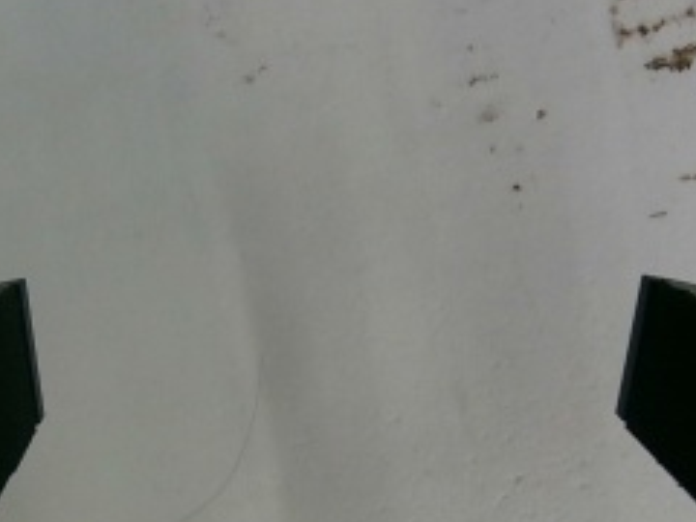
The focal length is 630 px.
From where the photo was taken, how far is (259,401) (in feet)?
0.625

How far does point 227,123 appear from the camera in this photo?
0.182m

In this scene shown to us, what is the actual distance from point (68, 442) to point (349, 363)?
0.298ft

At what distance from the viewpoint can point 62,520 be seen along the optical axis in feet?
0.618

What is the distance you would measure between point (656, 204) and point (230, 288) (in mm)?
127

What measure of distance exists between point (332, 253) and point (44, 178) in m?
0.089

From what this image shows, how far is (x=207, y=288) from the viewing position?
0.610 feet

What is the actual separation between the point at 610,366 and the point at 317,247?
3.71 inches

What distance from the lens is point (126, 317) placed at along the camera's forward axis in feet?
0.606

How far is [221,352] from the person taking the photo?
188 mm

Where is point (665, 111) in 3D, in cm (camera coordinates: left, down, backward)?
(-9.0, -4.3, -19.4)

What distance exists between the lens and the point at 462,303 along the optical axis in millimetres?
194

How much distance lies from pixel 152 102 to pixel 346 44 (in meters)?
0.059

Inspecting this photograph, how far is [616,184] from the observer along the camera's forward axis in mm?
195

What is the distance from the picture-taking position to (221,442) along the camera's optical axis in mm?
191

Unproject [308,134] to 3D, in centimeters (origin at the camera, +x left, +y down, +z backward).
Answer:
(1.2, -3.7, -18.5)

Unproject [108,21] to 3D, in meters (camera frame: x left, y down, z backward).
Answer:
(0.070, -0.070, -0.176)
